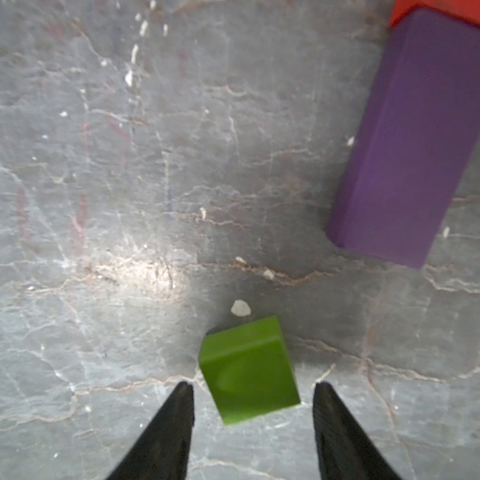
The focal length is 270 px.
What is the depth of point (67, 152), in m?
0.087
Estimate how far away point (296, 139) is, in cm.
8.8
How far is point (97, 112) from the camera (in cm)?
8.4
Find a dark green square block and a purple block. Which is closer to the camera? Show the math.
Dark green square block: pixel (243, 354), depth: about 9.4 cm
Purple block: pixel (446, 62), depth: about 6.9 cm
Comparison: 6.9 < 9.4
Closer: purple block
